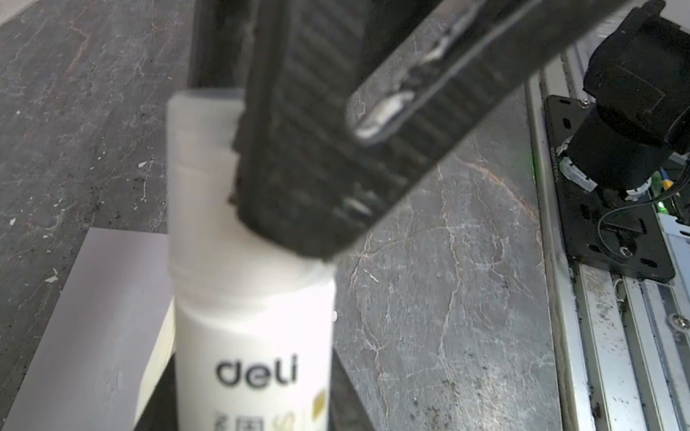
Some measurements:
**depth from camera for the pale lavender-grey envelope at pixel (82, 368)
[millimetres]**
272 millimetres

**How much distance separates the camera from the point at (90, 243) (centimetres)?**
32.1 centimetres

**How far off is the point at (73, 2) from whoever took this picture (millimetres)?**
530 millimetres

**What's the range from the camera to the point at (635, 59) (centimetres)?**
33.7 centimetres

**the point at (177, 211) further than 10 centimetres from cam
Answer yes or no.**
no

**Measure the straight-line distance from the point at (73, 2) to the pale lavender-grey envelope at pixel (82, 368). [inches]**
21.1 inches

